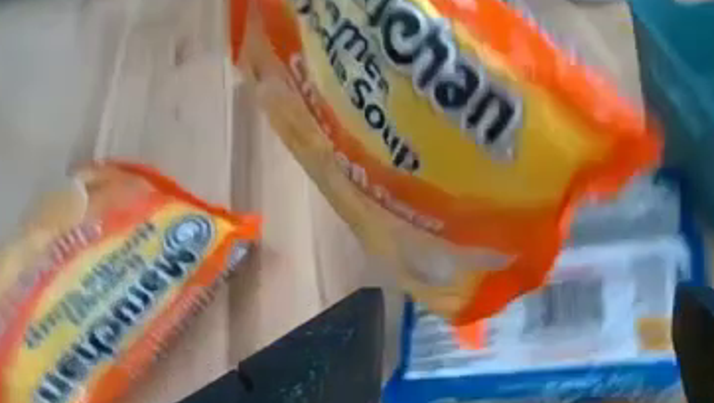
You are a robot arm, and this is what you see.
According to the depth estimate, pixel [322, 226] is 33.2 cm from the camera.
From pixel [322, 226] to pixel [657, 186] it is 16.4 cm.
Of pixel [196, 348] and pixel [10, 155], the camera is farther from pixel [10, 155].
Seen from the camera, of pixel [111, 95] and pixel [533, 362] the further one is pixel [111, 95].
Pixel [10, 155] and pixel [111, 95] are 7.0 cm apart.
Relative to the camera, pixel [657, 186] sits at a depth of 25.0 cm.
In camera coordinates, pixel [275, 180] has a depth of 36.4 cm.
